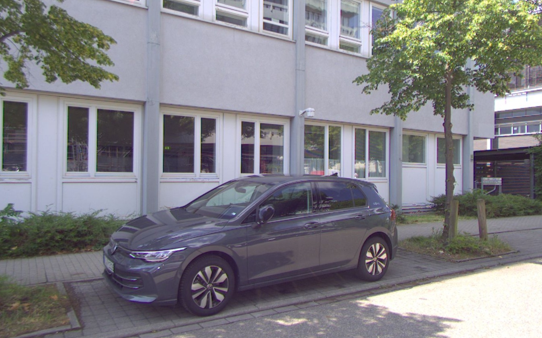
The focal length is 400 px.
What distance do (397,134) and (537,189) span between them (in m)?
8.66

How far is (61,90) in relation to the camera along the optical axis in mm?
8517

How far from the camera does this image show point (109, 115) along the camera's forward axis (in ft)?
52.3

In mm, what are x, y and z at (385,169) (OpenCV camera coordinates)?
(4239, -2, 14967)

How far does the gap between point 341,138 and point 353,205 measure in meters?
8.24

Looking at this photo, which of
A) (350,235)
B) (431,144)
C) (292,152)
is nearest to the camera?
(350,235)

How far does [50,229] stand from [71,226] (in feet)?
1.16

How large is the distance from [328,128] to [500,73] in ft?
24.0

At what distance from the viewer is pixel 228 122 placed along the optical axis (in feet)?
36.7

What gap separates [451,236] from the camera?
7691 millimetres

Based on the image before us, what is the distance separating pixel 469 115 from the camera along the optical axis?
1762cm

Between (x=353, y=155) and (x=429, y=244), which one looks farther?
(x=353, y=155)

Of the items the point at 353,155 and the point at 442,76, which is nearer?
the point at 442,76

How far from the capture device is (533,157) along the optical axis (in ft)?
63.0

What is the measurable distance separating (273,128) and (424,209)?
691cm

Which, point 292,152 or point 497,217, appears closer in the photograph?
point 292,152

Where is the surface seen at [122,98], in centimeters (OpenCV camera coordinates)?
(-356, -164, 928)

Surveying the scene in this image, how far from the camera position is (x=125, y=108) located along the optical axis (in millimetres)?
9549

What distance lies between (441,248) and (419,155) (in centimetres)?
936

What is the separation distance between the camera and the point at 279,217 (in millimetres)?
4776

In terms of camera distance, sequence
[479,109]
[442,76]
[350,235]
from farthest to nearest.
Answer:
[479,109], [442,76], [350,235]

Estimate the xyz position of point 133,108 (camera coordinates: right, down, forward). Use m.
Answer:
(-3.43, -1.45, 9.64)

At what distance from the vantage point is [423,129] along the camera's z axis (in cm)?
1625
